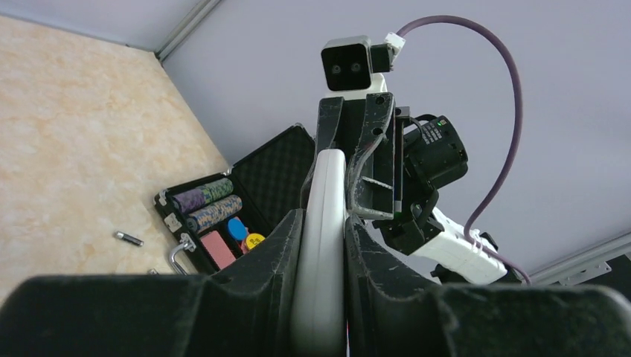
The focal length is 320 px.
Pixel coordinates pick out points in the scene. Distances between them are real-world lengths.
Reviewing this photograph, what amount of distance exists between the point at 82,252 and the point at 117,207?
0.095m

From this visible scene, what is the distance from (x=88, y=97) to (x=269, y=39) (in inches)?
17.06

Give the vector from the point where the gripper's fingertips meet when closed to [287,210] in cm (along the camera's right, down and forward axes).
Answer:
(-7.9, 5.6, 61.9)

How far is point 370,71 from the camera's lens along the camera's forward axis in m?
0.279

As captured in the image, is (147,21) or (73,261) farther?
(147,21)

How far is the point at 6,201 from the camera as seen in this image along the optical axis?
15.47 inches

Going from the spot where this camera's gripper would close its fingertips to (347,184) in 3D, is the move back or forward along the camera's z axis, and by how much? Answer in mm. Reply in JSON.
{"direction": "forward", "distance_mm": 40}

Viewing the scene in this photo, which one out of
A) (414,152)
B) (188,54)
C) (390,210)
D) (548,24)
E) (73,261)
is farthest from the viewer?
(188,54)

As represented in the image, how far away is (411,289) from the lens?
6.8 centimetres

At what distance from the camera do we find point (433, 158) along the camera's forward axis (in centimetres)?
32.1

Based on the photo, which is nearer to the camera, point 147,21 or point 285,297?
point 285,297

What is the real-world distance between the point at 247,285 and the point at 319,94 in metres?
0.783

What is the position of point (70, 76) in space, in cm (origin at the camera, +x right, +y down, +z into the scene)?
(-45.5, -18.6, 57.7)

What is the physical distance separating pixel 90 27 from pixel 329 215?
82.2cm

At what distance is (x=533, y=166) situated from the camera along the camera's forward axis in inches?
28.29

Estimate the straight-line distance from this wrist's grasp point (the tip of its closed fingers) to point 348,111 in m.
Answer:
0.149

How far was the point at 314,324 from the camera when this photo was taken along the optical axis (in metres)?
0.090

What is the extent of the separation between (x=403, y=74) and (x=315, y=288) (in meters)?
0.740

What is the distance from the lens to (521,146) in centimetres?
71.7

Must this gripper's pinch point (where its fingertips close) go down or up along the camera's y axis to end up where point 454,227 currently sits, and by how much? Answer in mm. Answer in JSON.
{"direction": "down", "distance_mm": 47}

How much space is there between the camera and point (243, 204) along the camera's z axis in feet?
2.445

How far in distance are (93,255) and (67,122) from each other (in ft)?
0.779

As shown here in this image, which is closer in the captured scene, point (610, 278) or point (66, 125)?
point (66, 125)

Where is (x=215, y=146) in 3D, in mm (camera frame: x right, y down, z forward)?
(-276, -83, 844)

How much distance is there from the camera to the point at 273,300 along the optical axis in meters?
0.068

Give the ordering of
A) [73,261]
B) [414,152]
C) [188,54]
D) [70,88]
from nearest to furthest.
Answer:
[414,152] → [73,261] → [70,88] → [188,54]

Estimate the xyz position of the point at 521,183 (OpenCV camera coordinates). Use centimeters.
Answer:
(46.1, 1.1, 73.3)
